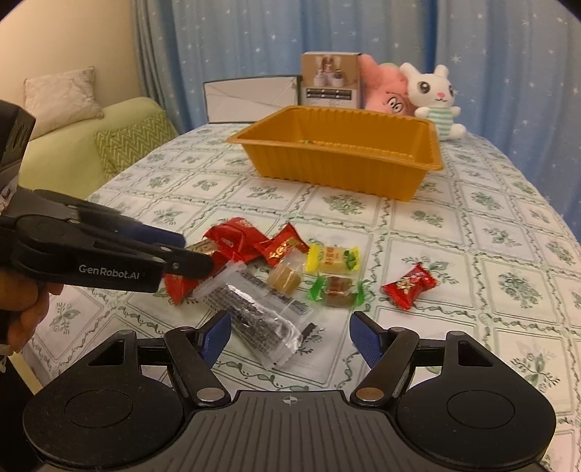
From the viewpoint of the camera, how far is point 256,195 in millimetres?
341

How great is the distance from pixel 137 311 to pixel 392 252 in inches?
9.28

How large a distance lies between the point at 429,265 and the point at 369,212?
100mm

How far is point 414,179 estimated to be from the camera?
279mm

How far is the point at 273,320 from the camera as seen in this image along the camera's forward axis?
168 mm

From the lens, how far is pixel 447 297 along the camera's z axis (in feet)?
0.638

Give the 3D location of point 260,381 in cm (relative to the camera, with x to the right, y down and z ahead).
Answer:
(-1.8, 8.2, 15.6)

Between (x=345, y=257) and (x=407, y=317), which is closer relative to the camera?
(x=407, y=317)

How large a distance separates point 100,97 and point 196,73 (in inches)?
24.70

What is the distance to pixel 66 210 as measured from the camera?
0.138m

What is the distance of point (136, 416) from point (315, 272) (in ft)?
0.629

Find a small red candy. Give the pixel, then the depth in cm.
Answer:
(407, 285), 18.8 cm

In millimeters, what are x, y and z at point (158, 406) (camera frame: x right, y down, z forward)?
(-30, 35, 49)

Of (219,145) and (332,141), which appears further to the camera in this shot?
(219,145)

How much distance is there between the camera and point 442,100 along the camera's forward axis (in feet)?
1.486

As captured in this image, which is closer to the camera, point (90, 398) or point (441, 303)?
point (90, 398)

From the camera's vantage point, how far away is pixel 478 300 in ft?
0.615

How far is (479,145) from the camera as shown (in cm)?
51.4
